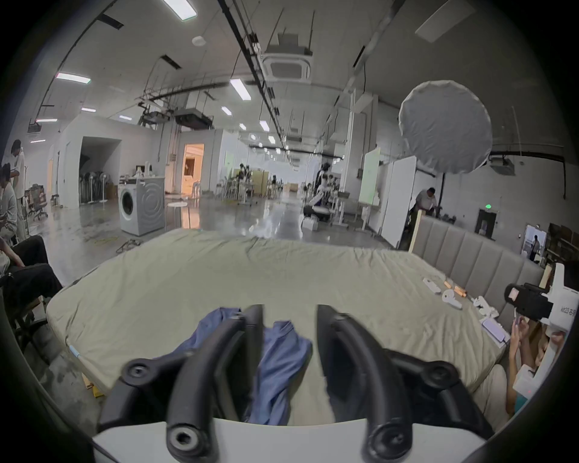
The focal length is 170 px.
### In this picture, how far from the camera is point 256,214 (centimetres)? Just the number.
443.9

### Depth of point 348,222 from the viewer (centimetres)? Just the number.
471.0

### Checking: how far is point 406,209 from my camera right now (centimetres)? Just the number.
255.5

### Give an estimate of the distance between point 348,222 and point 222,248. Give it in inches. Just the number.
169.9

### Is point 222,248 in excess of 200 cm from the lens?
no

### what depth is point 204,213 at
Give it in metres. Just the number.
3.872

